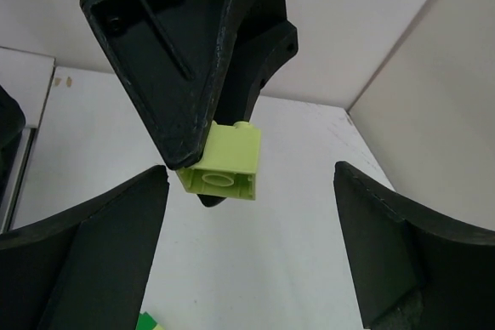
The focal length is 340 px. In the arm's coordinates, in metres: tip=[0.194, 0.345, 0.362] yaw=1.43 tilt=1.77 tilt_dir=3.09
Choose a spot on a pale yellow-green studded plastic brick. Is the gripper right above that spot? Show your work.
Pale yellow-green studded plastic brick: pixel (225, 170)
Where the gripper would land: below the image
Gap right in the image ≈ -0.015 m
Gap up in the image ≈ -0.018 m (measured parallel to the ground, though from here the point appears above the landing spot)
Image right, in the arm's axes = (cos(yaw), sin(yaw)) = (cos(1.43), sin(1.43)) = (0.140, 0.990)
Image up, in the arm's axes = (-sin(yaw), cos(yaw)) = (-0.990, 0.140)
Move = gap right × image right + gap up × image up = -0.015 × (0.140, 0.990) + (-0.018) × (-0.990, 0.140) = (0.016, -0.017) m
New position = tip + move = (0.194, 0.345) + (0.016, -0.017) = (0.210, 0.328) m
Length of the move = √(0.016² + (-0.017)²) = 0.023 m
Lined up (within 0.02 m)? 0.023 ≥ 0.02, so no
